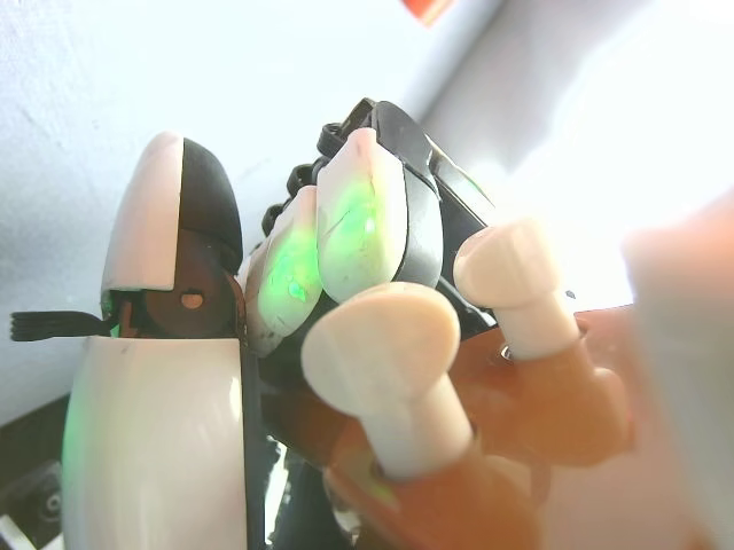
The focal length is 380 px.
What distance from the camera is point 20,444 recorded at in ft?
1.497

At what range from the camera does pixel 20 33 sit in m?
0.145
